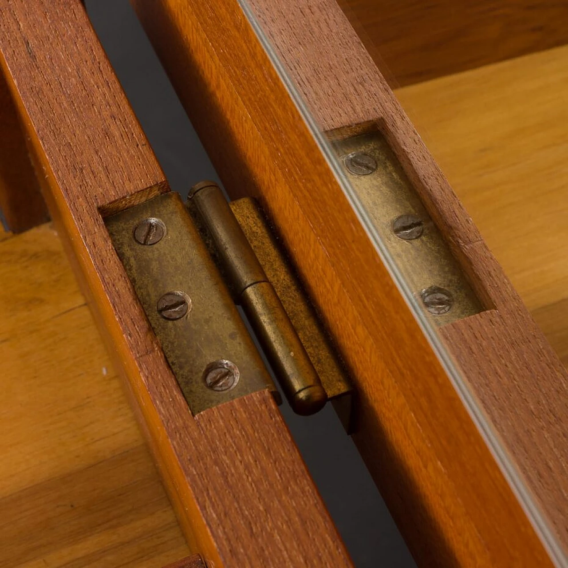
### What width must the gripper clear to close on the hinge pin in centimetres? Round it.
1 centimeter

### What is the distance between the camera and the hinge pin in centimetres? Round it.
31 centimeters

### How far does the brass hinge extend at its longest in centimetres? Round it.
8 centimeters

